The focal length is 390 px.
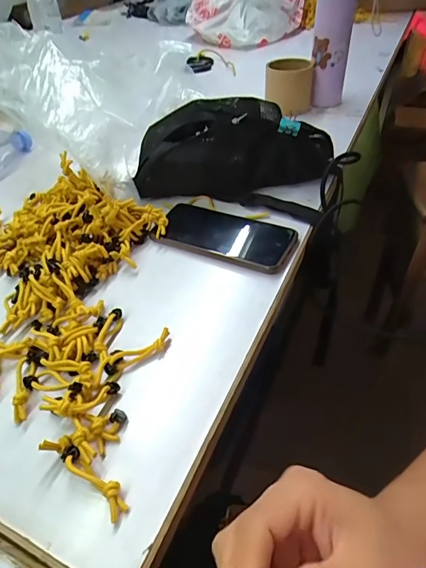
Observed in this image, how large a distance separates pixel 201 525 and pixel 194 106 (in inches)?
19.77

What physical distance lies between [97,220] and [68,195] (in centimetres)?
9.4

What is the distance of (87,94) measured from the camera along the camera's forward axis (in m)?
0.488

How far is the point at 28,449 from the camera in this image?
28.6cm

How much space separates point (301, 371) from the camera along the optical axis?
1.262 meters

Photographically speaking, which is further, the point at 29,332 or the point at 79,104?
the point at 79,104

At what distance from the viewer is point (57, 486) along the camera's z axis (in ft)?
0.872

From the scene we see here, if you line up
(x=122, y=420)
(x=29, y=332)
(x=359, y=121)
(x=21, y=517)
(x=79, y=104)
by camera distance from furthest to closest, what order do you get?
(x=359, y=121) → (x=79, y=104) → (x=29, y=332) → (x=122, y=420) → (x=21, y=517)

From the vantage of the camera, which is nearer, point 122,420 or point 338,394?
point 122,420

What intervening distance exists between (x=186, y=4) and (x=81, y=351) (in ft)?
4.020

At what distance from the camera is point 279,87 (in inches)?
28.49

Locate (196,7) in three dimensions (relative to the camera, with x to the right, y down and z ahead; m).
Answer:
(-0.047, -0.794, 1.115)

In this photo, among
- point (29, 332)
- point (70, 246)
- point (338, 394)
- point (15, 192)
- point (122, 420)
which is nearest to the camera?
point (122, 420)

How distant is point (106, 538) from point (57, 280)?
0.744ft

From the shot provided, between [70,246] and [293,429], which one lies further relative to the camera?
[293,429]

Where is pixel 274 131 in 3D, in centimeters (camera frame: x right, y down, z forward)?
(7.8, -19.1, 48.9)

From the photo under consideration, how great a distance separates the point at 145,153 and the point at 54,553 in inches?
17.31

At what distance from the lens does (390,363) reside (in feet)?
4.191

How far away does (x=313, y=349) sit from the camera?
1.230 metres

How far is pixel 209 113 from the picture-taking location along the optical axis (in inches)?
18.89

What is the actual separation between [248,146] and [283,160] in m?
0.051

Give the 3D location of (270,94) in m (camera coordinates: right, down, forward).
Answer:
(0.112, -0.368, 0.756)

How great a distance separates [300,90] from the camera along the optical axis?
73.2 centimetres
